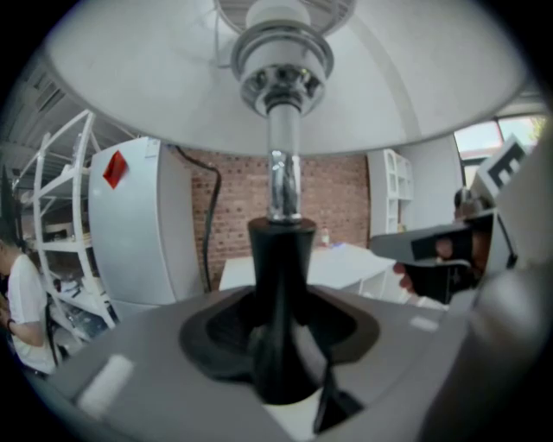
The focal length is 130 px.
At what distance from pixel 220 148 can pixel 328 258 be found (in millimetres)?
1011

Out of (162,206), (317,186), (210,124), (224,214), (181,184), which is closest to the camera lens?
(210,124)

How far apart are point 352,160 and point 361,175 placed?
0.809 feet

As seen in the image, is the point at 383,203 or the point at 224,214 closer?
the point at 224,214

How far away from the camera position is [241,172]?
1.084m

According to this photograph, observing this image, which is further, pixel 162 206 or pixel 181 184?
pixel 181 184

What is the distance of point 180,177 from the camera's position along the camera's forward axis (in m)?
0.704

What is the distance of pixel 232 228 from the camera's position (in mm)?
1102

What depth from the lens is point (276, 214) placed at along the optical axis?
0.067 meters

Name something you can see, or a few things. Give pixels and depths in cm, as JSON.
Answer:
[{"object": "black lamp stem", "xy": [281, 276], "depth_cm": 6.8}]

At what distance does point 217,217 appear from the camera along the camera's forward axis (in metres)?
1.057

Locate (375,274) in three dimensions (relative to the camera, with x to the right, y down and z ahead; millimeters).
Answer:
(663, 363, 725)

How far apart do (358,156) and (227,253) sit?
1.921m

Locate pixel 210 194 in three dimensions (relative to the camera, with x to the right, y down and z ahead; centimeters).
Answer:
(-56.9, -22.2, 102.6)

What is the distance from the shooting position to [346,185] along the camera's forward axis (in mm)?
1425

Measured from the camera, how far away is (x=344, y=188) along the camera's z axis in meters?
1.415

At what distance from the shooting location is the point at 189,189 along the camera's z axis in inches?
34.86

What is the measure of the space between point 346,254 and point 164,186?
4.269 ft
